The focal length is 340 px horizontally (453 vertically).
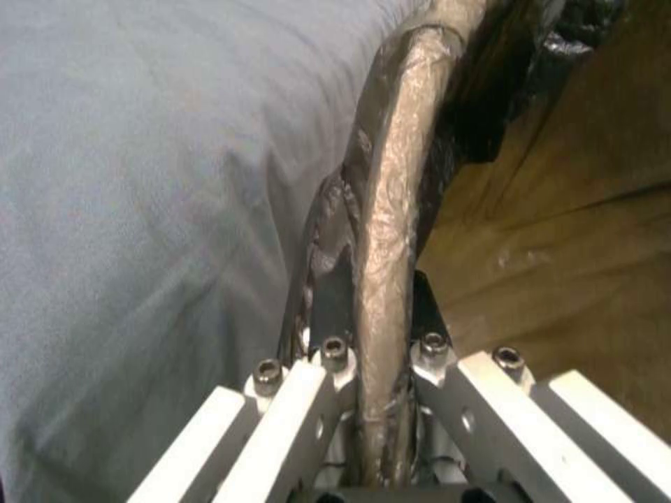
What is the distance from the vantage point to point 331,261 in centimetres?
13.2

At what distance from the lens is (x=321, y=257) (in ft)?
0.440
